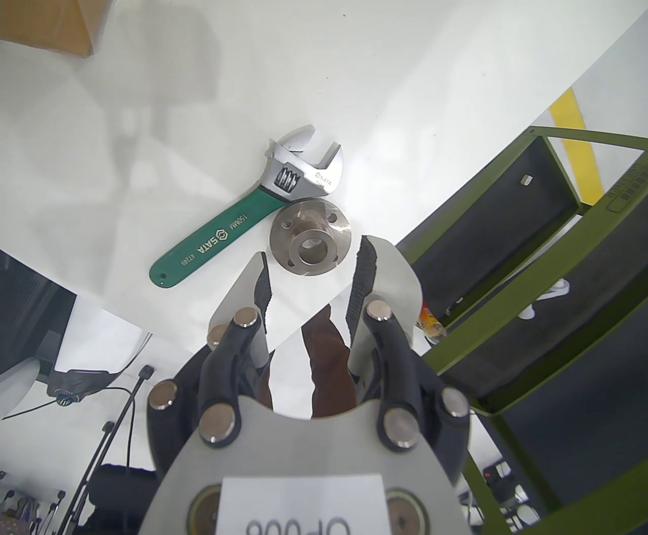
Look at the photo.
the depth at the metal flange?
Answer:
Depth: 14.7 centimetres.
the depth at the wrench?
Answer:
Depth: 15.7 centimetres.
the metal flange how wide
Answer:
About 5.4 centimetres.
